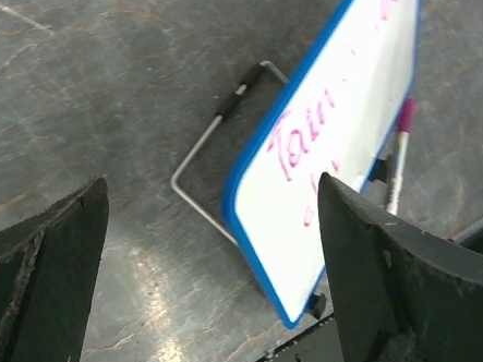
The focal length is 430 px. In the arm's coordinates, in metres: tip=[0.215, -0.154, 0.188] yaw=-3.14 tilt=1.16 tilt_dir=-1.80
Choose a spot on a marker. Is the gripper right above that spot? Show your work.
Marker: pixel (394, 182)
Spot straight below the gripper: (97, 214)
Gap right in the image ≈ 0.310 m
Gap up in the image ≈ 0.039 m
Image right, in the arm's axes = (cos(yaw), sin(yaw)) = (cos(-3.14), sin(-3.14)) = (-1.000, -0.002)
Image up, in the arm's axes = (-sin(yaw), cos(yaw)) = (0.002, -1.000)
Move = gap right × image right + gap up × image up = 0.310 × (-1.000, -0.002) + 0.039 × (0.002, -1.000) = (-0.310, -0.040) m
Target = tip + move = (0.215, -0.154) + (-0.310, -0.040) = (-0.095, -0.194) m
Length of the move = √((-0.310)² + (-0.040)²) = 0.313 m
Lined up (within 0.02 m)? 0.313 ≥ 0.02, so no
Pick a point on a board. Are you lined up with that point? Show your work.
Board: pixel (328, 122)
Spot straight below the gripper: (97, 214)
Gap right in the image ≈ 0.119 m
Gap up in the image ≈ 0.055 m
Image right, in the arm's axes = (cos(yaw), sin(yaw)) = (cos(-3.14), sin(-3.14)) = (-1.000, -0.002)
Image up, in the arm's axes = (-sin(yaw), cos(yaw)) = (0.002, -1.000)
Move = gap right × image right + gap up × image up = 0.119 × (-1.000, -0.002) + 0.055 × (0.002, -1.000) = (-0.119, -0.055) m
Target = tip + move = (0.215, -0.154) + (-0.119, -0.055) = (0.096, -0.209) m
Length of the move = √((-0.119)² + (-0.055)²) = 0.131 m
Lined up (within 0.02 m)? 0.131 ≥ 0.02, so no
